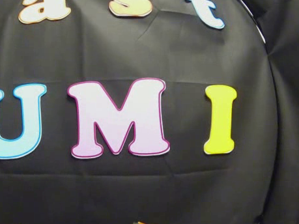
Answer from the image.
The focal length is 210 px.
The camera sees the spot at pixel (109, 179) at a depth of 72 cm.
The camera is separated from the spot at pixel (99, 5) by 82 cm.
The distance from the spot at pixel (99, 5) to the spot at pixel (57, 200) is 97 cm.
